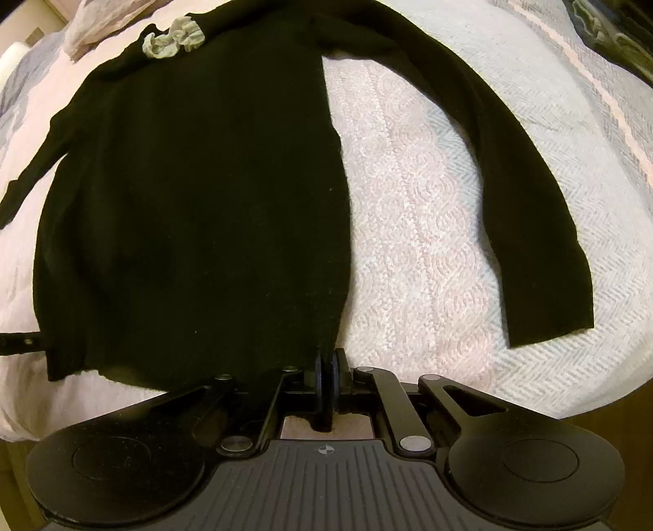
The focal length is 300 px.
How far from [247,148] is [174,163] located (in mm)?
57

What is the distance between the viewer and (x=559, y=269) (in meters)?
0.13

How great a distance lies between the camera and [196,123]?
7.53 inches

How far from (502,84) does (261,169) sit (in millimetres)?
230

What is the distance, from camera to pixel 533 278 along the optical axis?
134 mm

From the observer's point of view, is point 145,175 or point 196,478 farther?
point 145,175

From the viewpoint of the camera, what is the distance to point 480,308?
0.16 m

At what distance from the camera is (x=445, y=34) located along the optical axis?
0.22 metres

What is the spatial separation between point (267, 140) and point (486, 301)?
0.550 feet

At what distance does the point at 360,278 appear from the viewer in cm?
17.2

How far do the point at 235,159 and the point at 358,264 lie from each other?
104 mm

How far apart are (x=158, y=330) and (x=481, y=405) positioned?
16.5 cm

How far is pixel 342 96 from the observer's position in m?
0.20

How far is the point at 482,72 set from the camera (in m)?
0.20

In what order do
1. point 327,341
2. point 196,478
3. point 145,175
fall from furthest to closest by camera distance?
point 145,175, point 327,341, point 196,478

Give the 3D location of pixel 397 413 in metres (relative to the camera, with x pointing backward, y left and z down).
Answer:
(-0.071, -0.020, 0.034)

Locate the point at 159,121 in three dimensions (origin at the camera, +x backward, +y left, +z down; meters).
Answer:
(-0.199, 0.130, -0.131)

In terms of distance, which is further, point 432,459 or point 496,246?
point 496,246

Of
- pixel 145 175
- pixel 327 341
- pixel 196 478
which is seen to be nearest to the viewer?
pixel 196 478

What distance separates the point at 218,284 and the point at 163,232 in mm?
56

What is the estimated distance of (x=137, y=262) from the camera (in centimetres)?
17.2

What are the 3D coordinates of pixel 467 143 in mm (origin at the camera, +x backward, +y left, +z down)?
(-181, -105, -97)

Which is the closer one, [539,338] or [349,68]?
[539,338]
